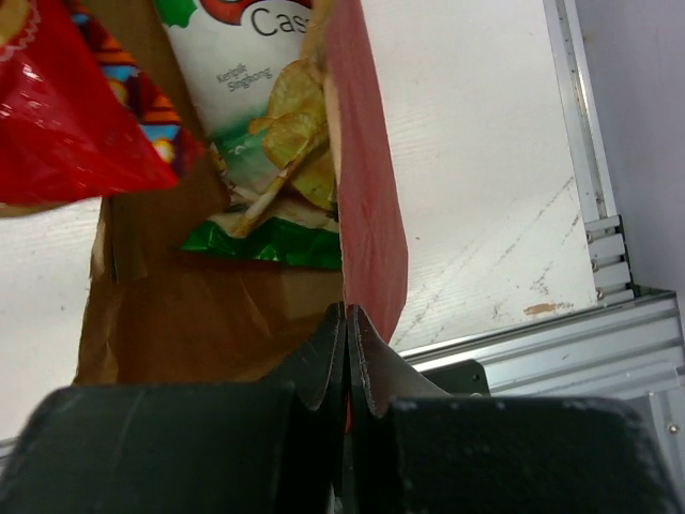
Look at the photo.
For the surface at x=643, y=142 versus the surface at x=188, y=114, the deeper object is the surface at x=643, y=142.
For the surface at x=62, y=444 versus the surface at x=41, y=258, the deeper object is the surface at x=41, y=258.
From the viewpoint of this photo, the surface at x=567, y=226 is 41.0 cm away.
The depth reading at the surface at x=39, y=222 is 39.3 cm.
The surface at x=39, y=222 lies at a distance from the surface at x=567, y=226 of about 50.7 cm.
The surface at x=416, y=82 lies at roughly 39.4 cm from the camera.
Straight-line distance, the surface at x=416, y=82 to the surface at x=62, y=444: 41.5 cm.
